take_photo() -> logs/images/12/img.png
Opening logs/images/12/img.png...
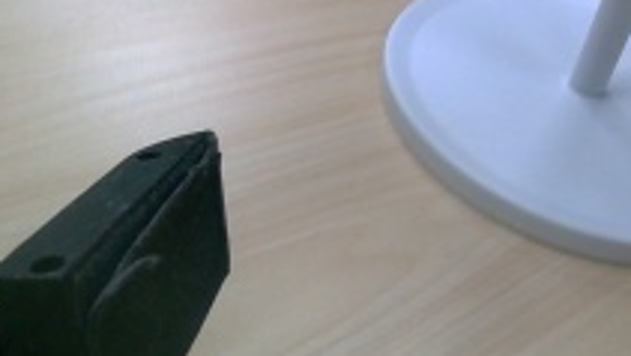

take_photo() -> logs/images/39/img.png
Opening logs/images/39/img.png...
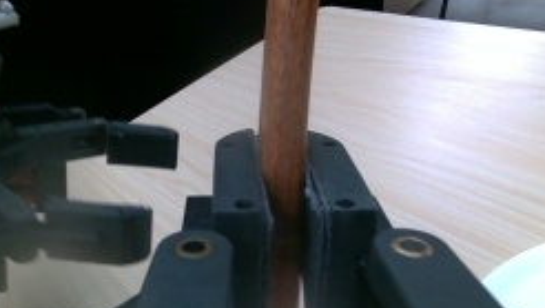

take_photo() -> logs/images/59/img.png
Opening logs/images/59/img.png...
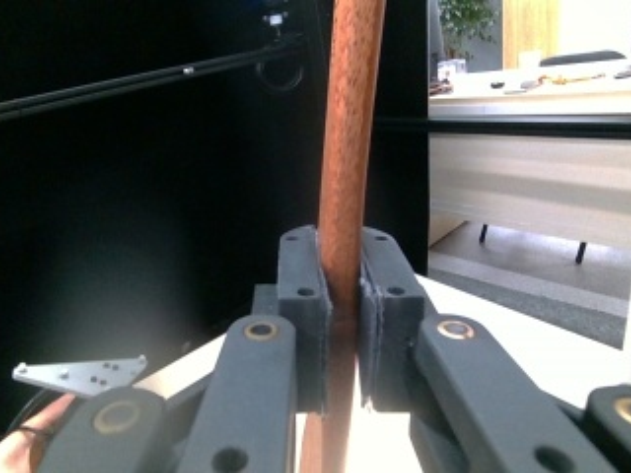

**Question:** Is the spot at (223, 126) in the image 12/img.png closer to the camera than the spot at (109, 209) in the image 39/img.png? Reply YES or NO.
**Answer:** NO.

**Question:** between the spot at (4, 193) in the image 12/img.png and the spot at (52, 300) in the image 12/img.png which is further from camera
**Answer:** spot at (4, 193) in the image 12/img.png

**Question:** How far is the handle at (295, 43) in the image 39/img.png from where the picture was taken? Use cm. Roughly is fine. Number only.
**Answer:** 8

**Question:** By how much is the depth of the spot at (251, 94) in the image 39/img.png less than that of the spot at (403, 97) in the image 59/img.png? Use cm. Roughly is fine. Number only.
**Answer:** 79

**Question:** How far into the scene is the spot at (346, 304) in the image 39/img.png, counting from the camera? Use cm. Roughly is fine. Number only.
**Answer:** 8

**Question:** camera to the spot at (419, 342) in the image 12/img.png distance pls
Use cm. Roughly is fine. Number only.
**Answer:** 22

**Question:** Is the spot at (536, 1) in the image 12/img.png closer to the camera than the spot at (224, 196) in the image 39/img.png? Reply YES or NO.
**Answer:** NO.

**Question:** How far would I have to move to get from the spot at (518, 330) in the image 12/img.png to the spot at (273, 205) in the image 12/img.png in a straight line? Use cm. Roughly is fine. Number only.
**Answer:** 10

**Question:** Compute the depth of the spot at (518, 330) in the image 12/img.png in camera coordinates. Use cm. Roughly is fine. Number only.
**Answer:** 22

